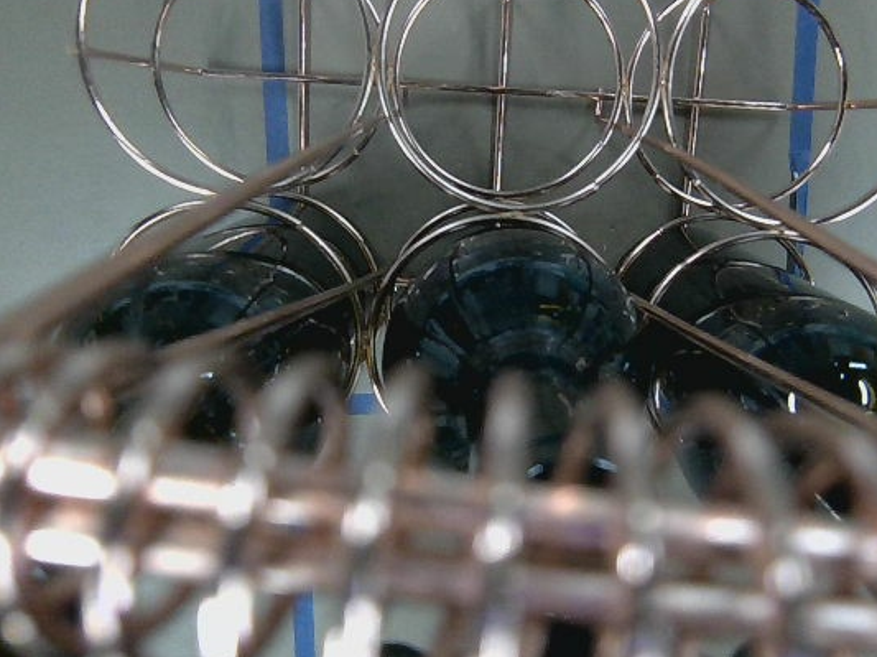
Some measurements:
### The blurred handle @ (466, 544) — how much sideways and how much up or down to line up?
Left by 1.5cm; up by 4.2cm.

